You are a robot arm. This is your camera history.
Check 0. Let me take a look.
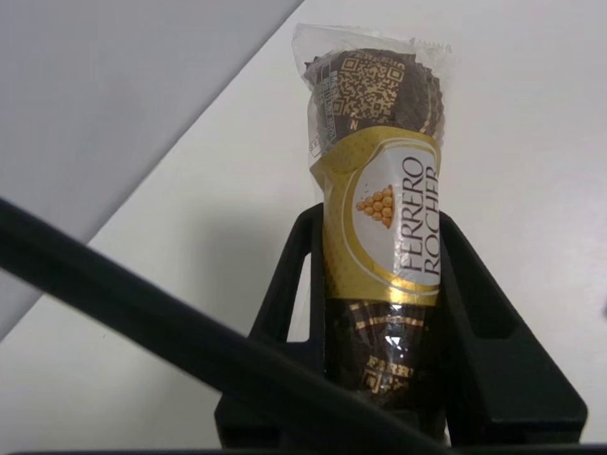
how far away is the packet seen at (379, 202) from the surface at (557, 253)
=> 16.8 centimeters
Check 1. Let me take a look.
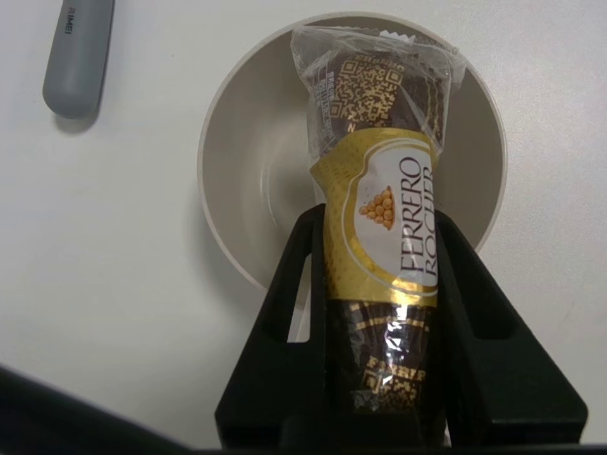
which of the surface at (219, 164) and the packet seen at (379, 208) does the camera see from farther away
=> The surface at (219, 164)
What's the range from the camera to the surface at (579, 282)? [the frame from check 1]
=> 18.4 centimeters
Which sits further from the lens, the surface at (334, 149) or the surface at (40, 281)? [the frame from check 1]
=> The surface at (40, 281)
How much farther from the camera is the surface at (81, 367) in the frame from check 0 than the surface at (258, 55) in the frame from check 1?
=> 6.4 centimeters
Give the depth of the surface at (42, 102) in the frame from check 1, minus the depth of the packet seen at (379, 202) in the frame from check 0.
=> 14.0 centimeters
